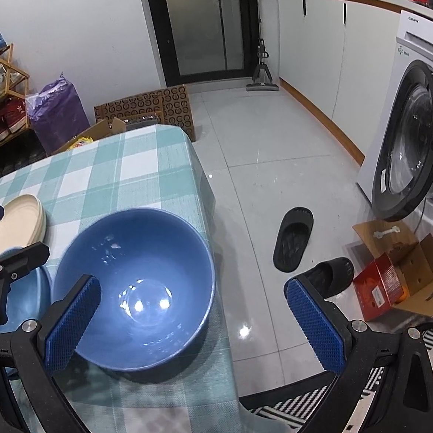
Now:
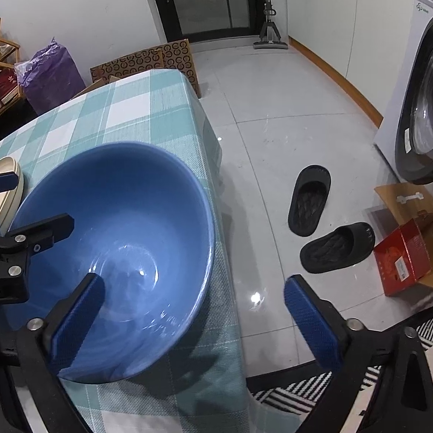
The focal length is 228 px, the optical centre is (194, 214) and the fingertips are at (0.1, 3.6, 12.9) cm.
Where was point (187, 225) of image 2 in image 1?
[193, 268]
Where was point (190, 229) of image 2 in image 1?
[196, 271]
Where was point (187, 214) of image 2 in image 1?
[192, 260]
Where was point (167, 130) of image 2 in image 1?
[173, 188]
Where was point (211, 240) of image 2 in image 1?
[213, 282]
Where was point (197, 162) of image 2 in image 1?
[198, 218]
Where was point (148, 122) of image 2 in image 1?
[157, 179]
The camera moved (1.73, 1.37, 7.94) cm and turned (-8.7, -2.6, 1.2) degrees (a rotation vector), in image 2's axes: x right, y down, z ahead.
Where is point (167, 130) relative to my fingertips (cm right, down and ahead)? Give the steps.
Match in image 1: (173, 188)
Lens distortion: too large to triangulate
Depth by eye: about 29.3 cm
Right of the camera: about -3.6 cm
Down from the camera: about -11.4 cm
From the fingertips = (right, down, depth) - fingertips = (-3.6, -11.4, 29.3) - (0.1, 3.6, 12.9) = (-3.7, -15.0, 16.4) cm
Is that point where the fingertips would close? no
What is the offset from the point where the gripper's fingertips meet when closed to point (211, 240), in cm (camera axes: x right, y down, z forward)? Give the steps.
Match in image 1: (213, 282)
Lens distortion: small
With the camera's turn undone = (213, 282) rotated by (8.7, 2.6, -1.2) degrees = (224, 245)
Disparity in x = 224 - 211 = 13 px
Pixels from centre = 224 - 194 = 30 px
Depth = (focal length * move right - pixels from centre * move ahead) / disparity = (228 * 1.73 - 30 * 7.94) / 13 = (394.44 - 238.2) / 13 = 156.24 / 13 = 12.0 cm
Right of the camera = (x - centre x) * depth / focal length = (211 - 194) * 12.0 / 228 = 0.9 cm
Down from the camera = (y - centre y) * depth / focal length = (240 - 214) * 12.0 / 228 = 1.4 cm
From the fingertips = (right, down, depth) - fingertips = (0.9, 1.4, 12.0) - (0.1, 3.6, 12.9) = (0.8, -2.2, -0.9) cm
Is that point where the fingertips would close? no
